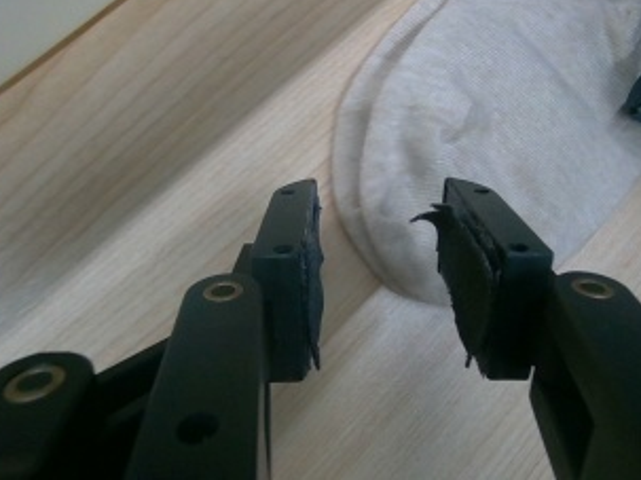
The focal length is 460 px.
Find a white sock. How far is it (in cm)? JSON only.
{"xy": [496, 77], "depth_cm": 14.1}
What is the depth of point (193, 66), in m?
0.12
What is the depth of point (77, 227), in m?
0.11
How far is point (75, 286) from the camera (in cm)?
11.1
